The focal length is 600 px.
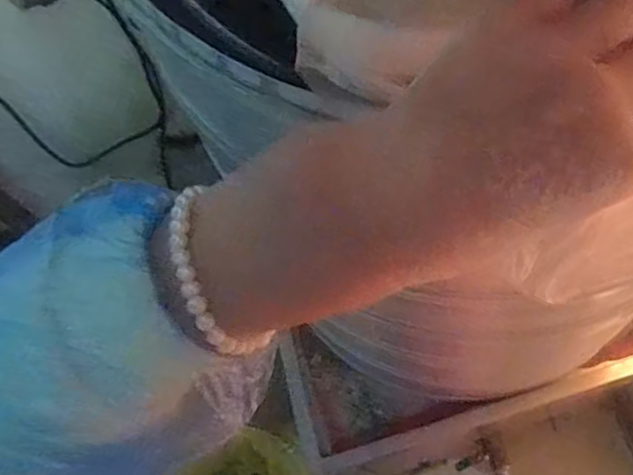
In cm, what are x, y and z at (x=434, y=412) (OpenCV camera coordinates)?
(15.9, 23.1, 77.7)

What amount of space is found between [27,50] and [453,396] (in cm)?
92.0

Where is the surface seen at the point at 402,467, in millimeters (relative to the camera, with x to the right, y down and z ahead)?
(187, 485, 1256)

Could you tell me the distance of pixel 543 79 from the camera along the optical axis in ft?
0.60

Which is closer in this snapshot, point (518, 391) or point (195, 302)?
point (195, 302)

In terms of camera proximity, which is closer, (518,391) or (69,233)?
(69,233)

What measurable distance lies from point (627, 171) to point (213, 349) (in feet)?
0.47

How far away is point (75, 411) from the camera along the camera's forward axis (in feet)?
0.69

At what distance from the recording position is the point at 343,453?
78.0 cm

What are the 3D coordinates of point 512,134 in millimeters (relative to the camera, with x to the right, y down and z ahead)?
(61, -32, 180)

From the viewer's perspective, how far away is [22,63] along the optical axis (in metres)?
1.13

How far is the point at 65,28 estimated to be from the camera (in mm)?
1140

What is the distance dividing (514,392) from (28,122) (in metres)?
0.97

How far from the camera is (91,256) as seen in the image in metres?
0.20

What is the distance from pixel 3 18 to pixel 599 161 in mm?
1116

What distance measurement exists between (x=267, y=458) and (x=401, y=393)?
0.52 meters

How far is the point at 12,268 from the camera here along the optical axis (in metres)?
0.21

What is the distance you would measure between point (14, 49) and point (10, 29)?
35 millimetres

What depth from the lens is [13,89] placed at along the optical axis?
114.5 centimetres

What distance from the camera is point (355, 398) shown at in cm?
81.1
